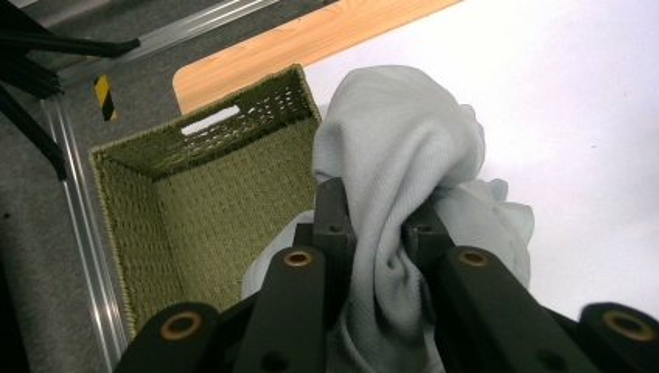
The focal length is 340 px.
The distance between the camera and point <370, 219> comes out to 0.086 m.
Between point <564, 39> and point <266, 286>, the object deeper in the scene is point <564, 39>.
Point <381, 341> appears at a camera distance of 0.083 m.
Between point <25, 184> and point <202, 87>, the one more in the foreground is point <202, 87>.
Point <291, 59> sits 0.523 m from the camera.
From point <381, 341> to point <25, 184> it is 1.543 m.
Point <202, 87> and point <564, 39> sit about 0.535 m from each other.
